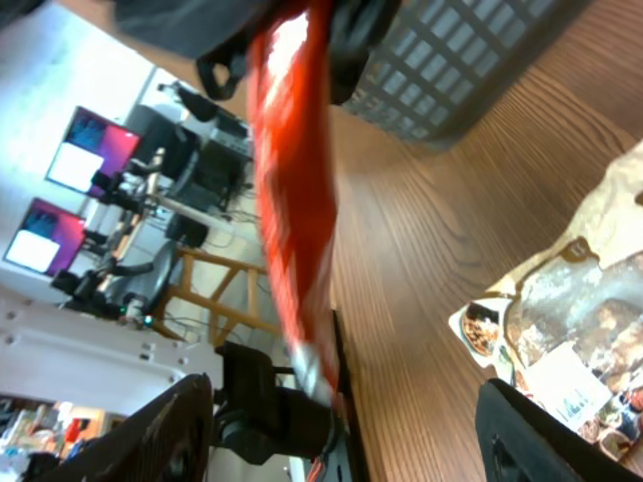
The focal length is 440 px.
[request] Fingertips to the packet near <634, 307>, what's the distance (centimetres)? Leave out the unit.
[reply] 25.4
[request] Where is the grey basket near <461, 46> relative to my fingertips, in my own frame (centimetres)?
[reply] right: 10.7, up: 6.7, forward: 38.8
